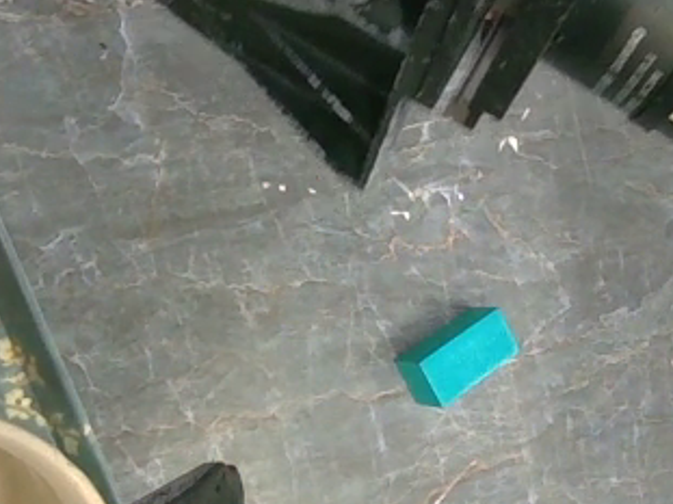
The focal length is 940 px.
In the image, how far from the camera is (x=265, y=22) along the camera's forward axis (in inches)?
10.21

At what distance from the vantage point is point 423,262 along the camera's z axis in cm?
44.7

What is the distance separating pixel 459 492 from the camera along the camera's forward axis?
1.466 feet

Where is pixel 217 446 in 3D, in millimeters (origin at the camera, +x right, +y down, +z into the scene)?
(-48, 82, 403)

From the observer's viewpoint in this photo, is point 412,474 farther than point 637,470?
No

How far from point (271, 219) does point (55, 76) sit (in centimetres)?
9.8

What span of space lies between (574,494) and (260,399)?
0.591ft

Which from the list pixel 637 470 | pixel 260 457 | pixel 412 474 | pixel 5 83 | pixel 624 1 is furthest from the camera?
pixel 637 470

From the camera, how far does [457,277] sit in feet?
1.493

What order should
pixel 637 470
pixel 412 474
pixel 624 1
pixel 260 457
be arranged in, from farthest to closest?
pixel 637 470 → pixel 412 474 → pixel 260 457 → pixel 624 1

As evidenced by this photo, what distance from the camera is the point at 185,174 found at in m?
0.407

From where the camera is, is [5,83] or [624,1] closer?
[624,1]

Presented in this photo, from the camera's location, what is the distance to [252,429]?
40.9cm

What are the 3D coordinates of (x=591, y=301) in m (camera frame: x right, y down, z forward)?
(0.137, 0.026, 0.487)

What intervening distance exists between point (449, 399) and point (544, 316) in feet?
0.272

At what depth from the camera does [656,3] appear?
0.226 meters

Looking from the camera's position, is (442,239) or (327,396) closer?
(327,396)

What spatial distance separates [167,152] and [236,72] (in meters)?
0.046

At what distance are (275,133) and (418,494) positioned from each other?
0.178m

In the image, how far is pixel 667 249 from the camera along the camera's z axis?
20.09 inches

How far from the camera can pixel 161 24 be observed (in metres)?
0.408

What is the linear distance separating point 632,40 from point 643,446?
324mm

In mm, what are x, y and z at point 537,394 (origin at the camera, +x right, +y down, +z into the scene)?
(103, 73, 469)
